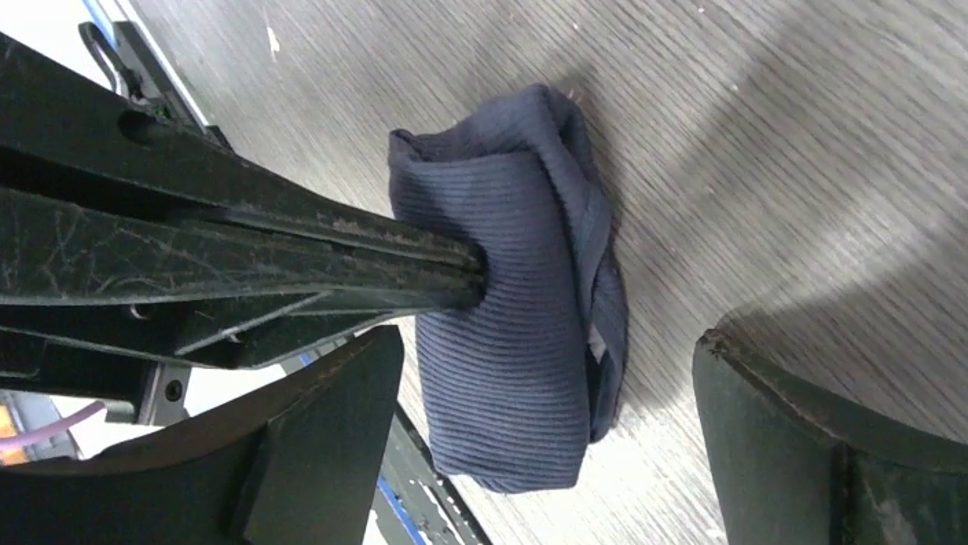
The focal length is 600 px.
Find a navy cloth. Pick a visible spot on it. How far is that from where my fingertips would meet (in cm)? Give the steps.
Where the fingertips would meet: pixel (543, 338), depth ~ 14.9 cm
Navy cloth: pixel (495, 179), depth ~ 14.3 cm
Forward = object depth - fingertip depth = 14.3 - 14.9 = -0.6 cm
Right of the fingertips ~ -1.1 cm
Down from the fingertips ~ -3.9 cm
Total distance = sqrt(forward**2 + right**2 + down**2) = sqrt((-0.6)**2 + (-1.1)**2 + (-3.9)**2) = 4.1 cm
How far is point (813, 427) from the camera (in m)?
0.083
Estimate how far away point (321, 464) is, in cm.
9.9
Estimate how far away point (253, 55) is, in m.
0.288
